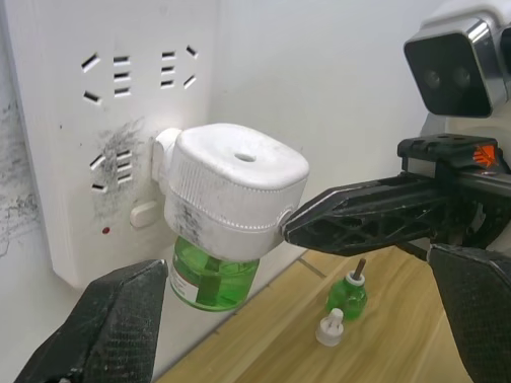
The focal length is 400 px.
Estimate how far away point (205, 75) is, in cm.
18.8
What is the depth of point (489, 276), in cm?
7.7
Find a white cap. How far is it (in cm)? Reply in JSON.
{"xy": [329, 328], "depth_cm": 44.2}
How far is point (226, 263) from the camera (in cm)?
16.9
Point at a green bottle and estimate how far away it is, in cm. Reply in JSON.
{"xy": [209, 283], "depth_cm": 17.6}
